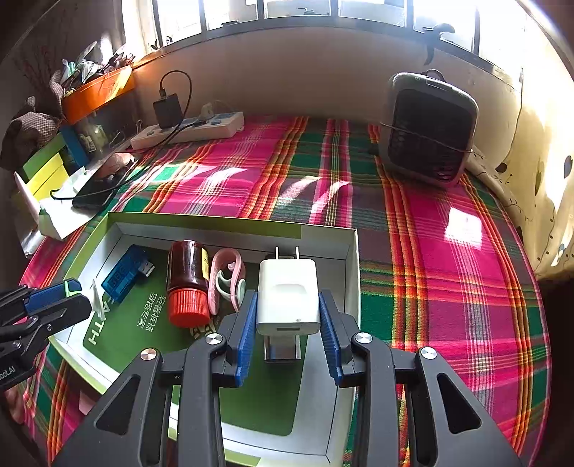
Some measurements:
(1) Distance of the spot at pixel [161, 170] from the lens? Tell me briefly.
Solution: About 29.0 cm.
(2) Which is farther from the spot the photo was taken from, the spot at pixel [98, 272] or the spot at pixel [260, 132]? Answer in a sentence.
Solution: The spot at pixel [260, 132] is further away.
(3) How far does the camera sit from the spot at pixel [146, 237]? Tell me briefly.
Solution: Estimated at 19.4 cm.
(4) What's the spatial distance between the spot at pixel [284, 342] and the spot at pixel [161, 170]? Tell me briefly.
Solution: Best guess: 30.5 cm.
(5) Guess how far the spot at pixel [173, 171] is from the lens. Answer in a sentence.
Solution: The depth is 28.0 cm.
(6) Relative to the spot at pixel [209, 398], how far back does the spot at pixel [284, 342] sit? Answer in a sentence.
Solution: It's 7.1 cm deeper.
